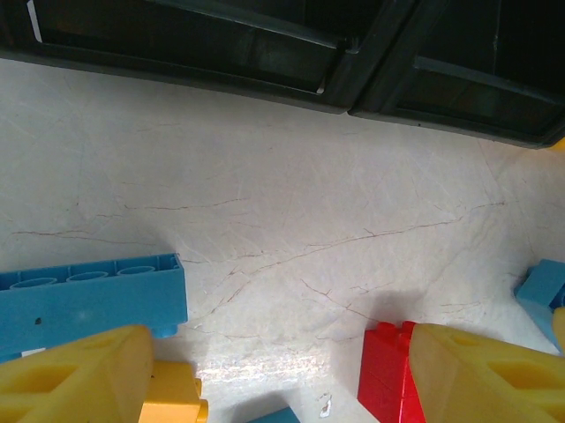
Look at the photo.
As seen in the photo, from the blue lego @ [51, 306] the gripper is off to the right.
Distance to the camera of the red lego @ [387, 392], compared with the blue lego @ [51, 306]: farther.
To place the red lego @ [387, 392] at the blue lego @ [51, 306], the robot would have to move it horizontally to the left in the image.
In image terms, the vertical direction the red lego @ [387, 392] must move to reach the blue lego @ [51, 306] is up.
